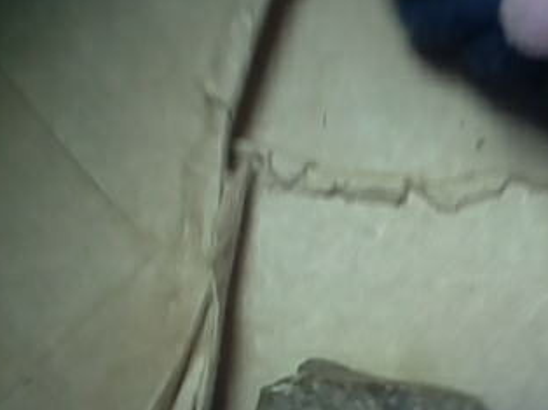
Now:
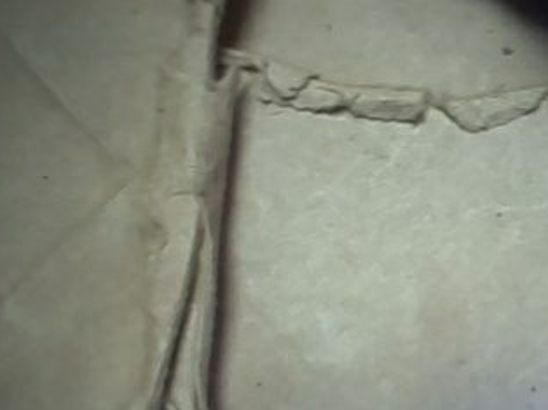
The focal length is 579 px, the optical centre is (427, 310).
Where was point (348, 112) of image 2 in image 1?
[340, 195]
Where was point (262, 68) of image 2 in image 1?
[268, 158]
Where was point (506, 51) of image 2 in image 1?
[479, 142]
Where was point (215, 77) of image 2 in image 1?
[228, 169]
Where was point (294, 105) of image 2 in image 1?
[294, 189]
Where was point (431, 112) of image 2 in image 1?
[412, 194]
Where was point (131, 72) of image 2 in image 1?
[157, 160]
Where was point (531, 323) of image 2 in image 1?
[493, 377]
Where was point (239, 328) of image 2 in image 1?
[251, 379]
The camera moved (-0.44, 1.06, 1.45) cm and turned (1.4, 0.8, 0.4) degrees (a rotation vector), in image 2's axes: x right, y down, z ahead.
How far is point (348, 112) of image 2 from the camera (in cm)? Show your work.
Same point in image 1: (340, 195)
Lens distortion: small
With the camera's turn undone = (340, 195) rotated by (-1.4, -0.8, -0.4) degrees = (331, 210)
Shift in y = 210 - 112 = 98 px
Pixels from centre = 210 - 310 = -100 px
Depth = (focal length * move down - pixels from centre * move ahead) / shift = (579 * 1.06 - (-100) * 1.45) / 98 = (613.74 - (-145)) / 98 = 758.74 / 98 = 7.7 cm
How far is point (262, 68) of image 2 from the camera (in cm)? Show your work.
Same point in image 1: (268, 158)
Lens distortion: small
With the camera's turn undone = (268, 158) rotated by (-1.4, -0.8, -0.4) degrees = (259, 174)
Shift in y = 174 - 68 = 106 px
Pixels from centre = 174 - 310 = -136 px
Depth = (focal length * move down - pixels from centre * move ahead) / shift = (579 * 1.06 - (-136) * 1.45) / 106 = (613.74 - (-197.2)) / 106 = 810.94 / 106 = 7.7 cm
